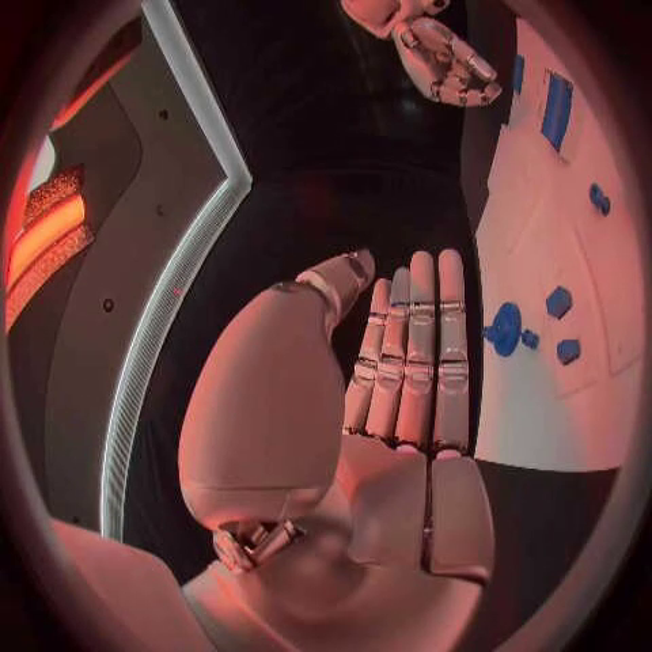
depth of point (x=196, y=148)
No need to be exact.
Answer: Approx. 102 cm.
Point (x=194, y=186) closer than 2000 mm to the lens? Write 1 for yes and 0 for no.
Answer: 1
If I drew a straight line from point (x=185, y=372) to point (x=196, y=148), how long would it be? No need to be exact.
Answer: Approx. 144 cm.
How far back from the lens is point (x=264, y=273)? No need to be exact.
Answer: Approx. 95 cm.
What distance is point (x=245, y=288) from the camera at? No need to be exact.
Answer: Approx. 97 cm.
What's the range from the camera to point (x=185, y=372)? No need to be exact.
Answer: Approx. 96 cm.
